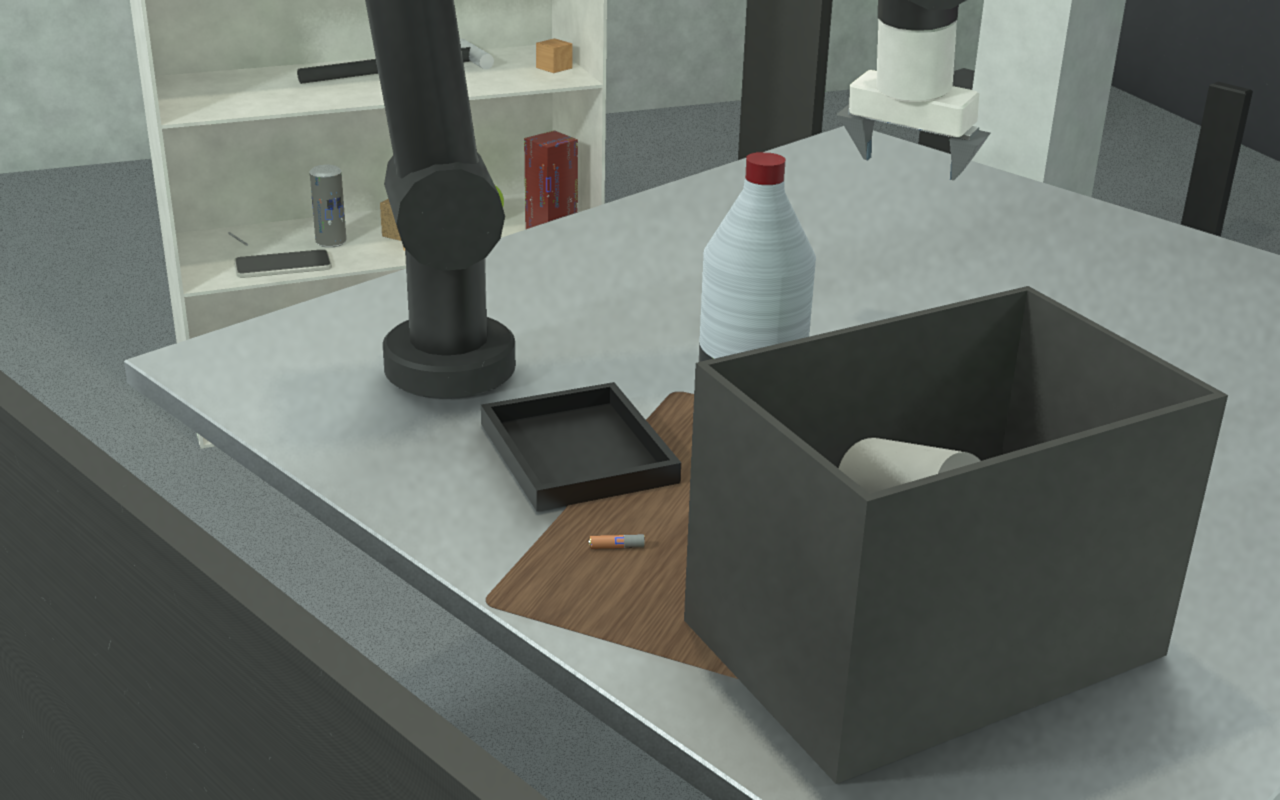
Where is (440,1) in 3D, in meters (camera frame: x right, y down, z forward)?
(-0.172, -0.344, 1.305)

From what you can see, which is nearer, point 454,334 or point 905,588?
point 905,588

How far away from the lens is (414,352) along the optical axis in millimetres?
1462

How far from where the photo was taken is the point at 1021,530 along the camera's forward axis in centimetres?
97.6

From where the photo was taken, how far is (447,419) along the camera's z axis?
141.8 centimetres

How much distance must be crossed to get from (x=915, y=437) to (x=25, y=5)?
3.035 metres

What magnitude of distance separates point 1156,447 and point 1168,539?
89 millimetres

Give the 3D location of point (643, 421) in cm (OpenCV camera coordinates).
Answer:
(0.3, 2.0, 137.8)

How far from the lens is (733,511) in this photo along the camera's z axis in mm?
1043

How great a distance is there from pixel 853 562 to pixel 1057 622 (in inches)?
8.06

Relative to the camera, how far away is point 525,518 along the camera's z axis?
1.272 metres

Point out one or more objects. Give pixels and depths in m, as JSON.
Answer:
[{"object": "tray", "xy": [579, 446], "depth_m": 1.372}]

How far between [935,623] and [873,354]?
228 millimetres

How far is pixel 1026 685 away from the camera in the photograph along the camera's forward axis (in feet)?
3.460

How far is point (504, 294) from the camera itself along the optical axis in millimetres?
1669

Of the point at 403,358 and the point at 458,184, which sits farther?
the point at 403,358

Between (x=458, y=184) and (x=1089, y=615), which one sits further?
(x=458, y=184)

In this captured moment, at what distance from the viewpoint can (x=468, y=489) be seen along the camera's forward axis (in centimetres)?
131.0
